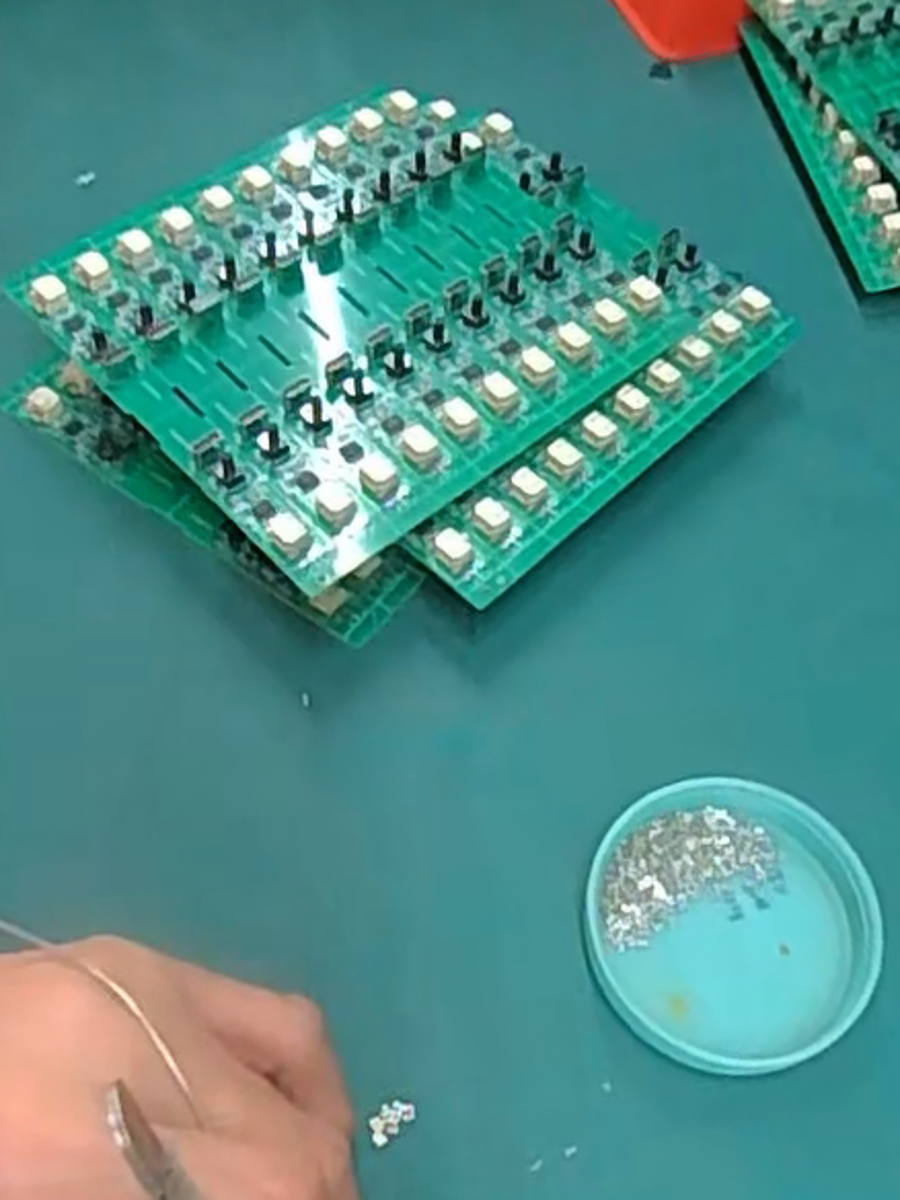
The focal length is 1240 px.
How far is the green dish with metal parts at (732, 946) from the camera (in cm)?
28.1
